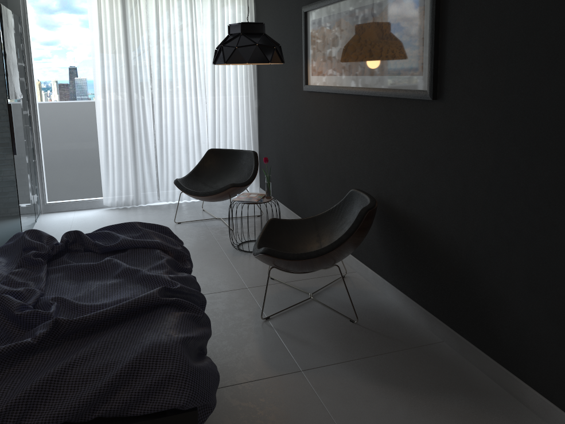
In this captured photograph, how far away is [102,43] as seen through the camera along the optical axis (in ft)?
17.3

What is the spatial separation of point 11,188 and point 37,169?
3.87ft

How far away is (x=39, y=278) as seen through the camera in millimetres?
2476

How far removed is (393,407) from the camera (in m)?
2.38

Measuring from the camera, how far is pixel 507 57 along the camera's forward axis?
2201mm

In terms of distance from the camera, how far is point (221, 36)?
5.71m

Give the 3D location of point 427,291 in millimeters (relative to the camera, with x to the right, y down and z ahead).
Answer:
(850, 460, 3029)

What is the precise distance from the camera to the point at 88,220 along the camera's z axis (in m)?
5.36

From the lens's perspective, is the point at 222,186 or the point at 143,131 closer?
the point at 222,186

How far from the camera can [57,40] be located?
5278mm

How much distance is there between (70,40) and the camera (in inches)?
209

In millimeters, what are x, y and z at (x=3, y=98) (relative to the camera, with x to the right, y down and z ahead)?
(-2343, -947, 4173)

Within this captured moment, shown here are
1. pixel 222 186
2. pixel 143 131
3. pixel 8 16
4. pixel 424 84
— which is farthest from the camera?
pixel 143 131

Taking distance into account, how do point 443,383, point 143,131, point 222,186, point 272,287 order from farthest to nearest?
point 143,131, point 222,186, point 272,287, point 443,383

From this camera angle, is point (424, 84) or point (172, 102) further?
point (172, 102)

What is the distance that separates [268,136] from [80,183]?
2.20 meters

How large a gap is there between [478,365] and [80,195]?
15.2 ft

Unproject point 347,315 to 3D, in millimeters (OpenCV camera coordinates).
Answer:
(404, 640, 3235)

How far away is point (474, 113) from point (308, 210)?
246cm

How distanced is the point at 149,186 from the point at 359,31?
3.34m

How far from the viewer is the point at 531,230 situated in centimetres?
221

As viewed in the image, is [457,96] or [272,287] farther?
[272,287]

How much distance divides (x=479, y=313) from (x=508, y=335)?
7.9 inches
